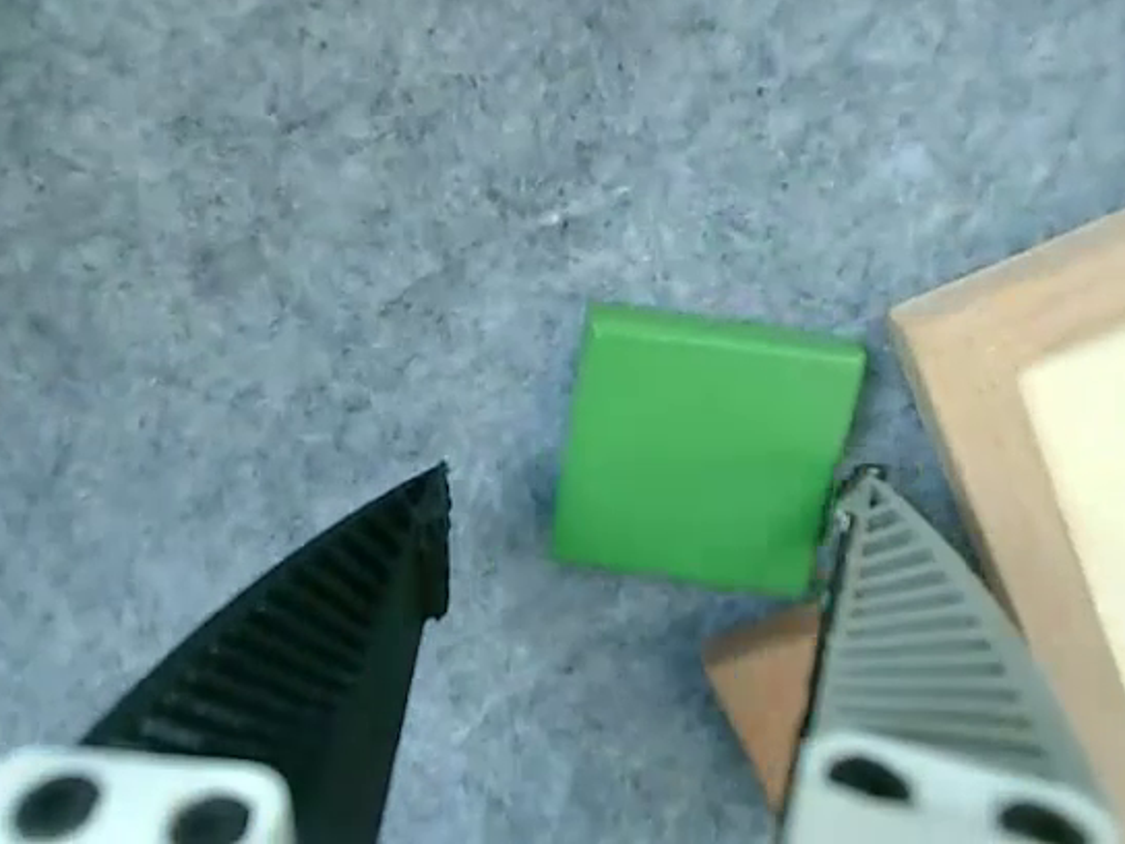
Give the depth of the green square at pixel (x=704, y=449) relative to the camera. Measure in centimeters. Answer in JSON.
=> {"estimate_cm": 12.2}
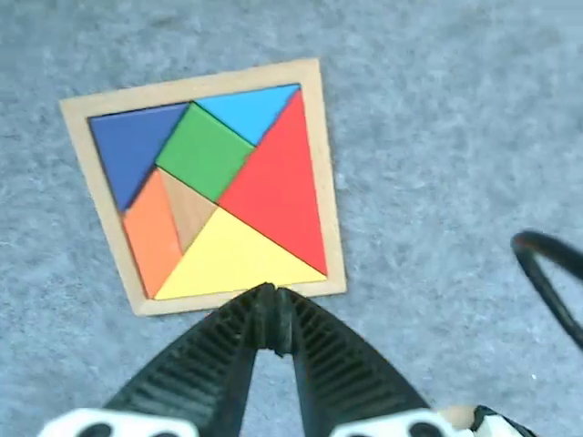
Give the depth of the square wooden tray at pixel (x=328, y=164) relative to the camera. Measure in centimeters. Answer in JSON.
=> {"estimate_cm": 19.5}
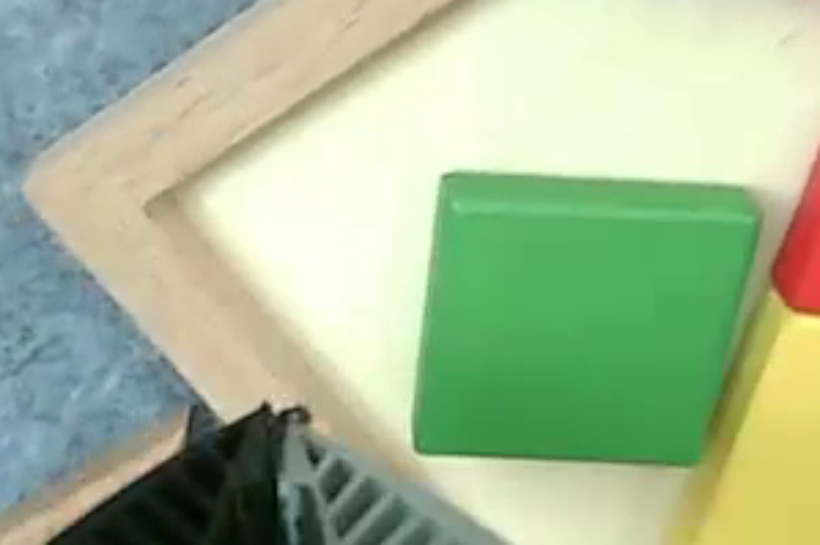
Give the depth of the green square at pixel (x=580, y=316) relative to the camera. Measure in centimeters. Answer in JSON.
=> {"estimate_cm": 14.1}
